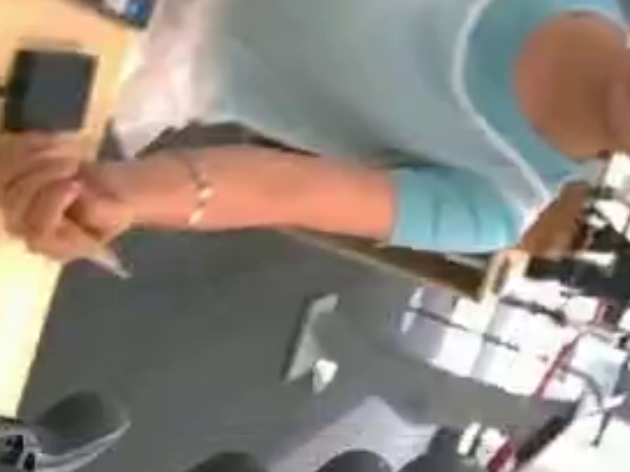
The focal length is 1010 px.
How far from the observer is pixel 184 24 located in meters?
1.05

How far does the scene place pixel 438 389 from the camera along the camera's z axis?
3669 millimetres

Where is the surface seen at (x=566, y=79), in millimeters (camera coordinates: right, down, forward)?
(237, -149, 971)

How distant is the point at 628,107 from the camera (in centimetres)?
92.6

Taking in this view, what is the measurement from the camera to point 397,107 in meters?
1.03

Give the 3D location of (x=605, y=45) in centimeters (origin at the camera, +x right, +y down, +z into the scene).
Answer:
(27.3, -18.1, 96.6)

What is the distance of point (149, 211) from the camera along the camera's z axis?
720 millimetres

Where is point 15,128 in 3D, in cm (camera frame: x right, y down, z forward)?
(-18.9, -6.8, 61.7)

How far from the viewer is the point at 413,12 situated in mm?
1000

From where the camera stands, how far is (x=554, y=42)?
3.220 ft

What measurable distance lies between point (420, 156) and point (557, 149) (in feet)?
0.45

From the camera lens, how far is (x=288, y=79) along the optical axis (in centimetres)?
107.2

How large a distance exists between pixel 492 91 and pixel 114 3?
0.46 metres

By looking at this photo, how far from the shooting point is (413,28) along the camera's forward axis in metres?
1.00

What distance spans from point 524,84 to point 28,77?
54.5 cm
